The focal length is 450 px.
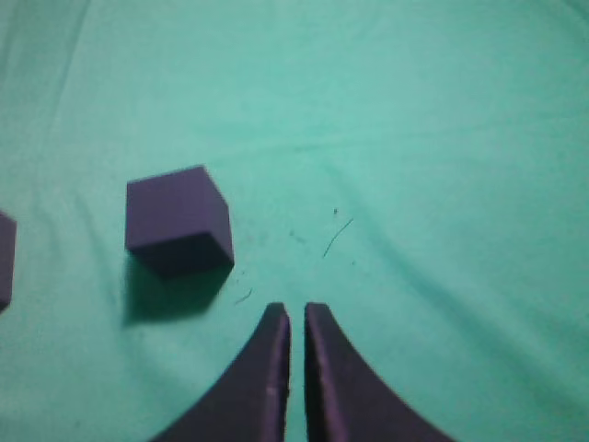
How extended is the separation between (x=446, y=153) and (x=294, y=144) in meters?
0.117

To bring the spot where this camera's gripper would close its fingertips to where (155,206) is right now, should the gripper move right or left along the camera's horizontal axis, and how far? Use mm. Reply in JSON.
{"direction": "left", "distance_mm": 89}

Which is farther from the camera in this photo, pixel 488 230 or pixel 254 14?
pixel 254 14

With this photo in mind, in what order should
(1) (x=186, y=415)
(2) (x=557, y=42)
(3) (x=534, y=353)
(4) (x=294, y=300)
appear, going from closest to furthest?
(1) (x=186, y=415)
(3) (x=534, y=353)
(4) (x=294, y=300)
(2) (x=557, y=42)

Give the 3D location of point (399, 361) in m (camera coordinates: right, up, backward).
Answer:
(0.060, -0.091, -0.264)

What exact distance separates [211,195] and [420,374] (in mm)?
168

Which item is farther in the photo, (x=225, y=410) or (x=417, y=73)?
(x=417, y=73)

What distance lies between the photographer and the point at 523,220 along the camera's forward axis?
297 millimetres

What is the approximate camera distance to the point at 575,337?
0.255m

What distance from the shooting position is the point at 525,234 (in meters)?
0.292

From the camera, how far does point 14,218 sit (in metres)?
0.374

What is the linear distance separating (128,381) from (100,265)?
90 millimetres

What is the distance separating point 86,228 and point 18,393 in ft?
0.397

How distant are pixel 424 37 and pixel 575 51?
12.1cm

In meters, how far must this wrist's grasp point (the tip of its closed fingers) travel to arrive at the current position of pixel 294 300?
0.177

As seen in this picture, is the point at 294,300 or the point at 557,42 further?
the point at 557,42

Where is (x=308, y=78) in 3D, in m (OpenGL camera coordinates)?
(0.011, 0.113, -0.406)

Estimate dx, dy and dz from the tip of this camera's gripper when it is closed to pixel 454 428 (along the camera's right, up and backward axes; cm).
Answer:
(8.5, -9.4, -12.1)

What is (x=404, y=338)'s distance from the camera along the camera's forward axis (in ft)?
0.885

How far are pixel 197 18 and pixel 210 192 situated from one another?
277 mm

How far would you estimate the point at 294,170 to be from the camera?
351mm

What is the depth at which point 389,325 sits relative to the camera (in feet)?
0.903

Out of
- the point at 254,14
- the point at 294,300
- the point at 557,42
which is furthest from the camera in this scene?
the point at 254,14

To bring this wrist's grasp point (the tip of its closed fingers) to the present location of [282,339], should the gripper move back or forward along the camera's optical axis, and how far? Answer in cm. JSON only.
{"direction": "back", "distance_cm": 2.6}

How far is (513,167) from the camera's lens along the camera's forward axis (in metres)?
0.320

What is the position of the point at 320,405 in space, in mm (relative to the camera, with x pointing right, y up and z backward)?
(4, -36, -80)

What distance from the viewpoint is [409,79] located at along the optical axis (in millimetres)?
384
